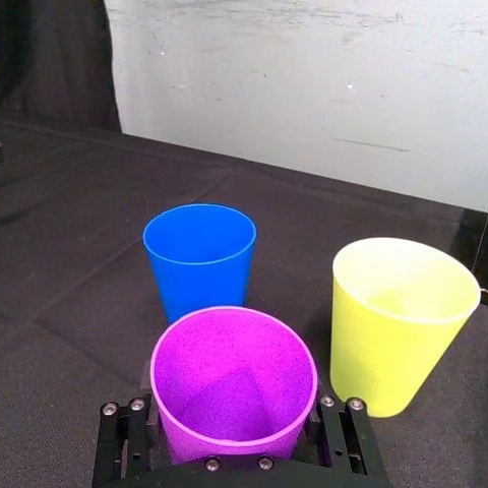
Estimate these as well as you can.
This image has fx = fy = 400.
<question>the yellow-green cup at (406, 297), width
Answer in inches. Digits only.</question>
<answer>2.3</answer>
<question>The yellow-green cup at (406, 297) length? Answer in inches. Digits only.</question>
<answer>3.6</answer>
<question>Identify the one closer to the camera: the purple cup at (234, 373) or the blue cup at (197, 243).</question>
<answer>purple cup</answer>
<question>How far into the scene is the yellow-green cup at (406, 297), counting from the camera? Answer in inches. Digits only.</question>
<answer>8.6</answer>
<question>Checking: how far is the purple cup at (234, 373) from the blue cup at (197, 243)? Answer in inches. Digits only.</question>
<answer>4.1</answer>
